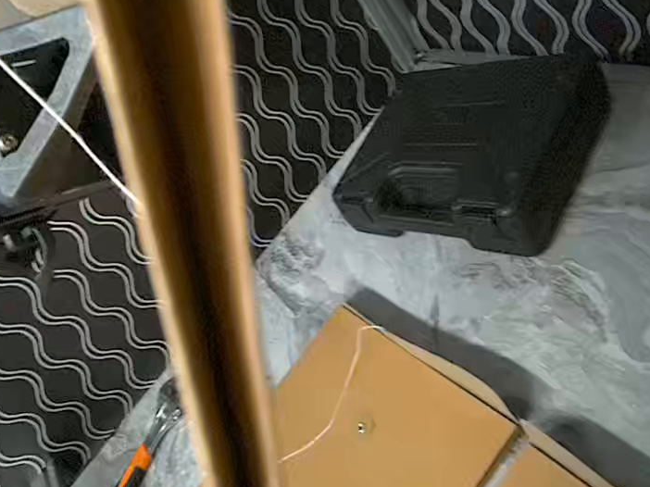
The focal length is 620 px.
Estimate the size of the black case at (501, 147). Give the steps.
Actual span ~ 22.8 cm
Endpoints: (372, 128), (585, 160)
Span in the image = sqrt((585 - 372)**2 + (160 - 128)**2) = 215 px
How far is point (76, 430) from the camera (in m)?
0.82
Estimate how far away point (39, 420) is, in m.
0.79
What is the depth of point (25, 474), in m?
0.80
